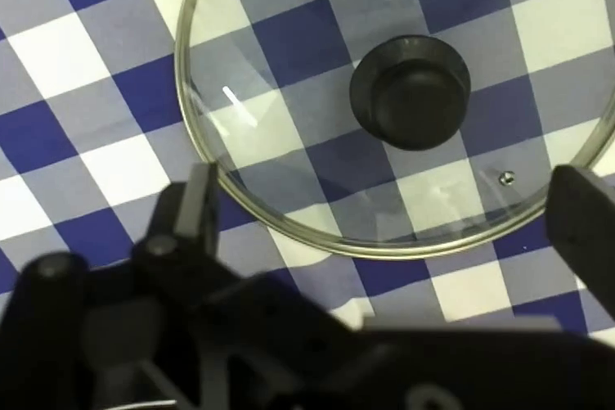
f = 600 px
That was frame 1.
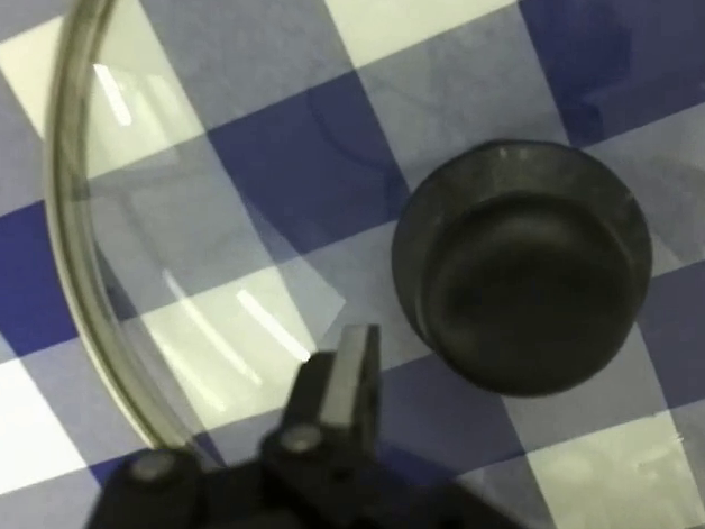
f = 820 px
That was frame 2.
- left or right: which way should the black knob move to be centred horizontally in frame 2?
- left
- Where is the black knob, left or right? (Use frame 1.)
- right
